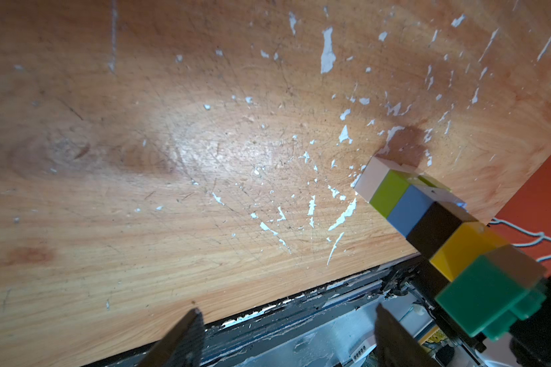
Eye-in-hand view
Sideways and up-down adjustment to point the claw at the giraffe located at (445, 234), in metres?
Answer: right 0.102 metres; up 0.001 metres
How far does the giraffe located at (445, 234) lie from the point of view of this shot, in metres?
Answer: about 0.143 metres
